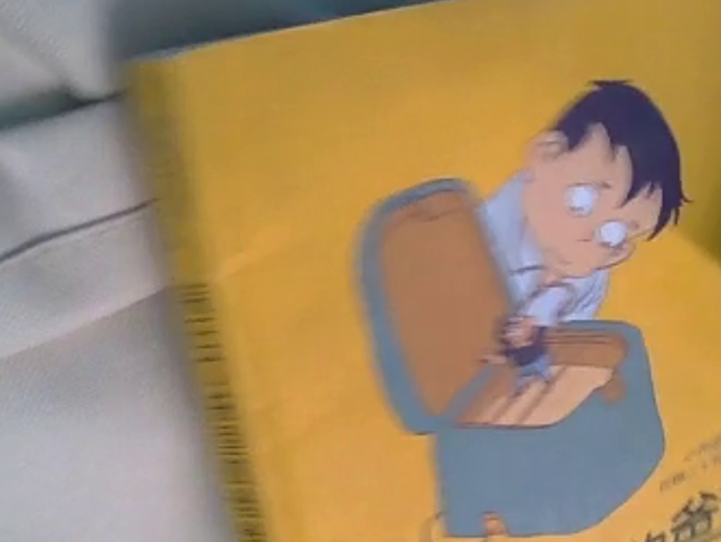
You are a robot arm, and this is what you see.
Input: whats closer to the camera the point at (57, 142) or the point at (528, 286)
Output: the point at (57, 142)
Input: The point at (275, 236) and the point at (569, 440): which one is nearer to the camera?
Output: the point at (275, 236)
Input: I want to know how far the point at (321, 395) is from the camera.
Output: 16.5 cm
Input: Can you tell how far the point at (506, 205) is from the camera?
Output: 17.3 cm
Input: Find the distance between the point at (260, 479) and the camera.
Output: 16.5 cm
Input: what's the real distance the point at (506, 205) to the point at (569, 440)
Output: 5.9 cm
